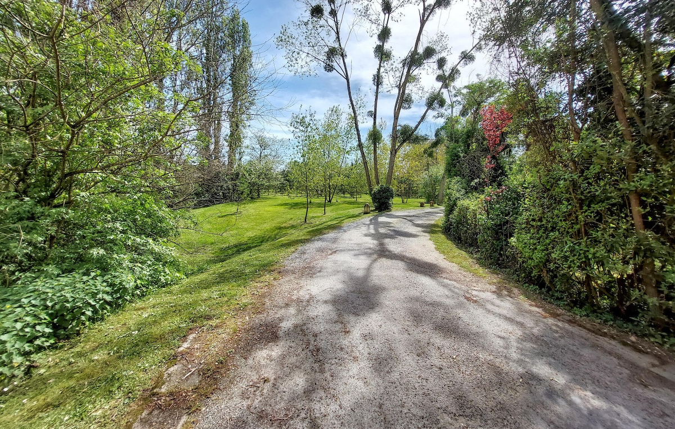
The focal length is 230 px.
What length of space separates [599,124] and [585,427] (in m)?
3.92

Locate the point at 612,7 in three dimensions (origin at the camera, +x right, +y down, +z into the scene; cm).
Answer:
(367, -277, 302)

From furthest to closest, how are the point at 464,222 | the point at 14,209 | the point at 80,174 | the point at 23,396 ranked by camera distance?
the point at 464,222 > the point at 80,174 > the point at 14,209 > the point at 23,396

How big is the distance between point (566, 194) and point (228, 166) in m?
8.32

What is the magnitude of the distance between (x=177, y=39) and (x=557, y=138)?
7723 mm

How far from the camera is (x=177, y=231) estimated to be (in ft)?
20.2

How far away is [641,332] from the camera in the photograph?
9.73 ft

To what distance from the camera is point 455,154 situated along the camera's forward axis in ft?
43.7

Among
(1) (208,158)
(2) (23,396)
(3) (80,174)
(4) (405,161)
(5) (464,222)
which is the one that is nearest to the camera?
(2) (23,396)

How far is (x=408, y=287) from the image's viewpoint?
443 cm

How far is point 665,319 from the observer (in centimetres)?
281

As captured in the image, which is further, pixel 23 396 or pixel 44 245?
pixel 44 245

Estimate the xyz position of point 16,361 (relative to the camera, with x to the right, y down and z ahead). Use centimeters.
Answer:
(-313, 143, 221)

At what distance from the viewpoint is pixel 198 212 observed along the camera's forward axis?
558 inches

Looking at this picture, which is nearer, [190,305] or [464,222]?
[190,305]

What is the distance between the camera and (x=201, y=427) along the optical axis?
1.82 meters

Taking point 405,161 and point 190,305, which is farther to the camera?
point 405,161

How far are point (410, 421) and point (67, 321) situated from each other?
4.08m

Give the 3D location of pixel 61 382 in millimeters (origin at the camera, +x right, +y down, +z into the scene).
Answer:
(-2622, 1598, 2150)

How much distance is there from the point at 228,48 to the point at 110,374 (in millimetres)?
5853

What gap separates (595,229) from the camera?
335 centimetres

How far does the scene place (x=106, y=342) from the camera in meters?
2.75

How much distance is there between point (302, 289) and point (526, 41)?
640 centimetres
